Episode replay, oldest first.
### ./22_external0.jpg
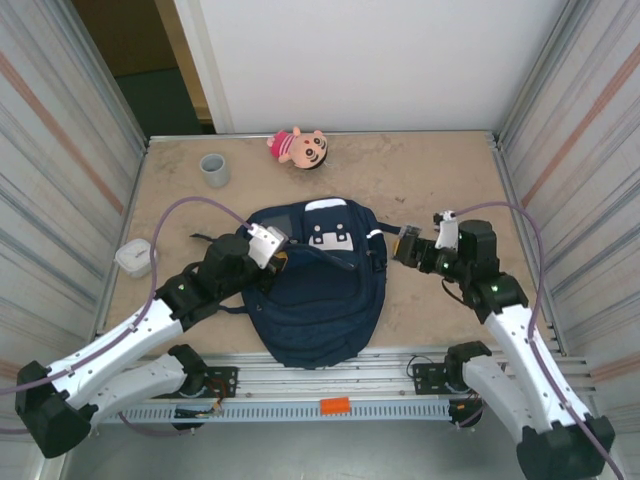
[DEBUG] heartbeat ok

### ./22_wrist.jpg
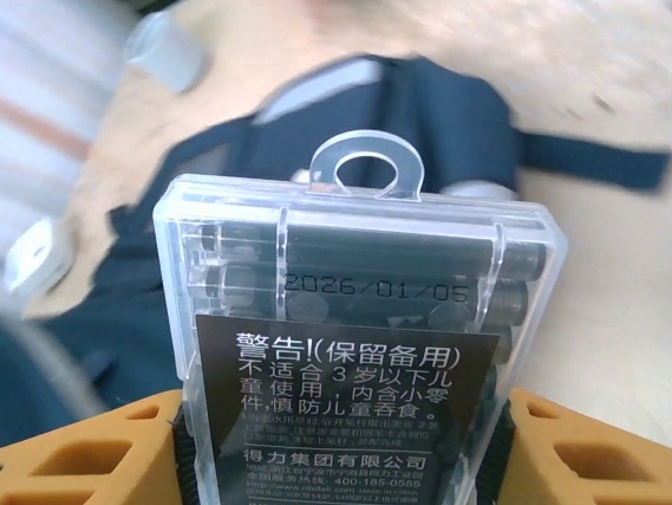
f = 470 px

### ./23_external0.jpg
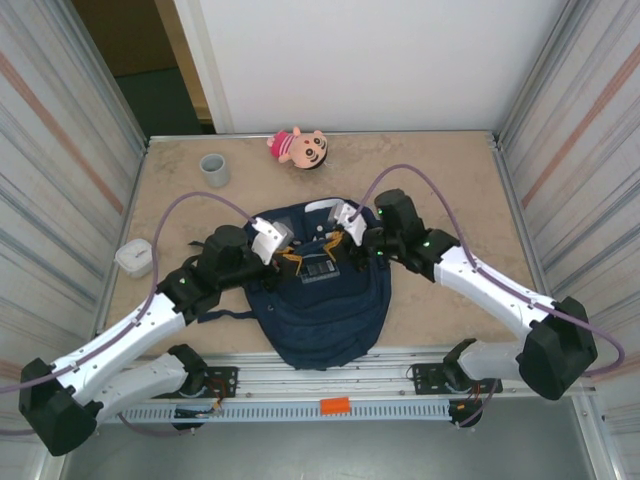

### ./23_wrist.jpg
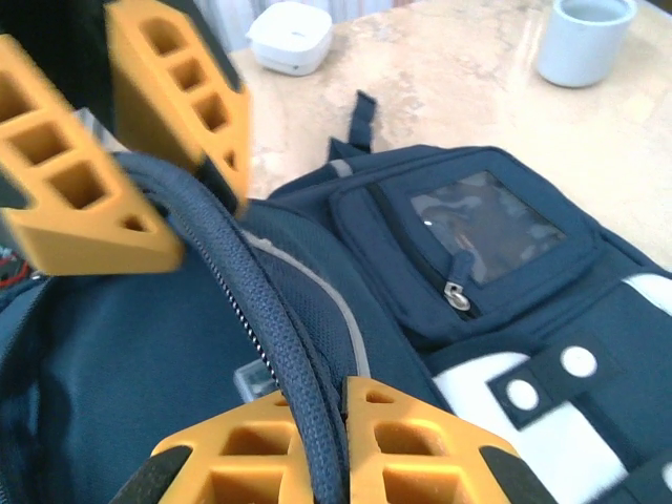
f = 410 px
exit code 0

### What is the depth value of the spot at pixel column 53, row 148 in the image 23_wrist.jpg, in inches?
3.8

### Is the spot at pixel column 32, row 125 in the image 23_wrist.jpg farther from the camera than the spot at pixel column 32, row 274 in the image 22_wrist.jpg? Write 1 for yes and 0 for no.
0

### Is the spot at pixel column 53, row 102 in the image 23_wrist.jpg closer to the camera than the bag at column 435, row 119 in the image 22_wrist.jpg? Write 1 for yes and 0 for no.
1

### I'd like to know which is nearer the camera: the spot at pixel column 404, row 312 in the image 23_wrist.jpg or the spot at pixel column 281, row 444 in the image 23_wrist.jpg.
spot at pixel column 281, row 444 in the image 23_wrist.jpg

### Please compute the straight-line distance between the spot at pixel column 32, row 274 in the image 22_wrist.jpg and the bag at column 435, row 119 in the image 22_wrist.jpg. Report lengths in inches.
23.3

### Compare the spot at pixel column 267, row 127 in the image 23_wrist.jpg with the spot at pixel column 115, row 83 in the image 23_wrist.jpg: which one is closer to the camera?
spot at pixel column 115, row 83 in the image 23_wrist.jpg

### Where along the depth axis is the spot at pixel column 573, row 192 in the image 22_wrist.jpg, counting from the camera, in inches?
10.7

